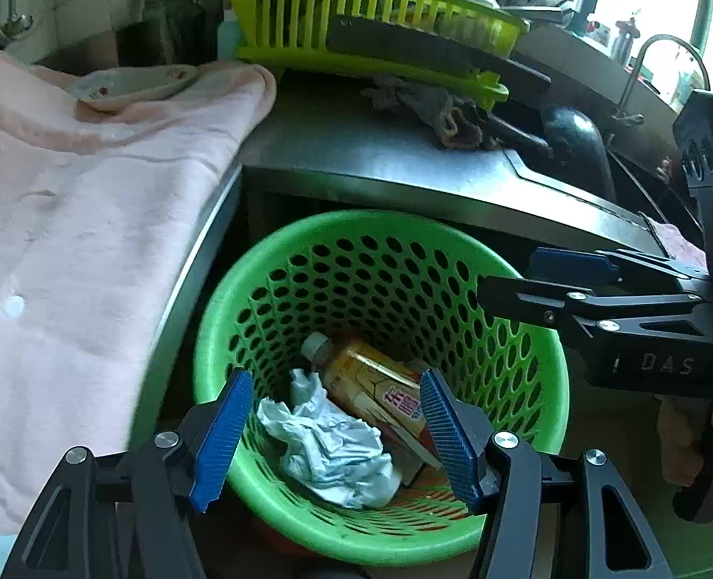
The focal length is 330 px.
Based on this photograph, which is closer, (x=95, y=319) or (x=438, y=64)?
(x=95, y=319)

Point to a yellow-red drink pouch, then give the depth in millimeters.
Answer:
(377, 383), 288 millimeters

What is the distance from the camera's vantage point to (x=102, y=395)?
0.359ft

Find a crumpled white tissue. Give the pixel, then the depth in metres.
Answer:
[329, 448], 0.229 metres

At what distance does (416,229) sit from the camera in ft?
0.960

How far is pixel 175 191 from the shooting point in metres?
0.192

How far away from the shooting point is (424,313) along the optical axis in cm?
34.9

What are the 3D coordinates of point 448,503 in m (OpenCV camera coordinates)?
(0.073, 0.162, 0.206)

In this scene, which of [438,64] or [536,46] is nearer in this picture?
[438,64]

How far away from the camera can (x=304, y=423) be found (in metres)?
0.219

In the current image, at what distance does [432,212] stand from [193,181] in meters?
0.205

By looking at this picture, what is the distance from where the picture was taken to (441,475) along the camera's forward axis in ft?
0.938

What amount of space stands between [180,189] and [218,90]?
20.6 centimetres

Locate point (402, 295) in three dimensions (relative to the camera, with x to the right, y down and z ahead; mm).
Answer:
(49, 6, 348)

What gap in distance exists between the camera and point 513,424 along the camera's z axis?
23.6 centimetres

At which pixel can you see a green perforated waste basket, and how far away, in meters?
(522,367), 0.255 meters

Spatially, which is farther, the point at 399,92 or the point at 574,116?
the point at 574,116

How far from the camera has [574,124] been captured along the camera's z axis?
41.6 centimetres

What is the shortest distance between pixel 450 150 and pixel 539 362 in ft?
0.779

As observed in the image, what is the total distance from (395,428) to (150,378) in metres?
0.207
